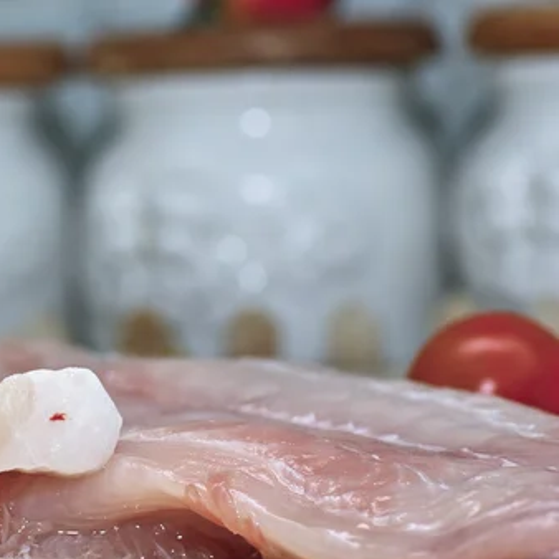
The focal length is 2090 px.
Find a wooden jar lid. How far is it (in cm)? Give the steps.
Position in the image: (267, 47)
Edges: (91, 57), (435, 40)
Apparent size = √((435 − 91)² + (57 − 40)²) = 344 px
Real size ≈ 9.7 cm
Depth = focal length × real size / apparent size = 2090 × 9.7 / 344 = 58.9 cm
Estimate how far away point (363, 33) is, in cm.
58.8
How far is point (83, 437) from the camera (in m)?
0.380
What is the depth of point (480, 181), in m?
0.582
